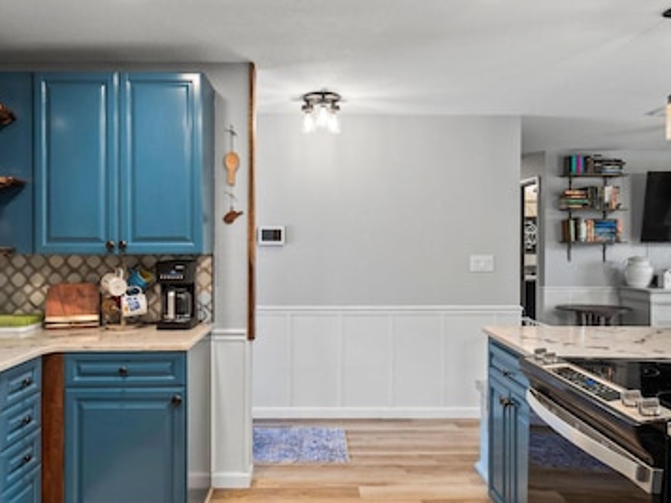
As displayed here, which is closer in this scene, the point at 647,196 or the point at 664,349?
the point at 664,349

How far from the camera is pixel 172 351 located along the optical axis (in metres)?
2.79

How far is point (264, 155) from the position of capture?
4.90 m

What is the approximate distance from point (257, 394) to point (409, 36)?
311 centimetres

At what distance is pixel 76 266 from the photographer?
340 cm

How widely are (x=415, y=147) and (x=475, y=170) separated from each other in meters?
0.53

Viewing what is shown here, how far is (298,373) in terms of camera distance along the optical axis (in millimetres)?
4937

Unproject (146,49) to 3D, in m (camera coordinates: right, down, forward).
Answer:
(-1.02, -1.09, 3.20)

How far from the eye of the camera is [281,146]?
490cm

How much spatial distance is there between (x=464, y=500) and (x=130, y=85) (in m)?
2.87

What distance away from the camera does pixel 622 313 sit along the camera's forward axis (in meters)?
6.23

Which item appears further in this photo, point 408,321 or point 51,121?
point 408,321

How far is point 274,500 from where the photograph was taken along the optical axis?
3.32 meters

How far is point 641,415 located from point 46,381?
2.43 m

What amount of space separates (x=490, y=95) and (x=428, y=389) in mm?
2361

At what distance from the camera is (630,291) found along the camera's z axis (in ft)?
20.7

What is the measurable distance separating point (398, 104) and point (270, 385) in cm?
246

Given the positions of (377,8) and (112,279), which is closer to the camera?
(377,8)

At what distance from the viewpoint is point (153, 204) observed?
123 inches

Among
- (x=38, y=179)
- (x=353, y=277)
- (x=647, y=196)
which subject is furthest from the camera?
(x=647, y=196)

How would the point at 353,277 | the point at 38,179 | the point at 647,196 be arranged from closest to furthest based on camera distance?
the point at 38,179 → the point at 353,277 → the point at 647,196

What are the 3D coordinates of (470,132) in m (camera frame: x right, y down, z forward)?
(1.10, -0.97, 4.97)

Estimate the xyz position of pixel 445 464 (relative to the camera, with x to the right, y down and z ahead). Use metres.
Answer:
(0.71, 1.37, 3.91)
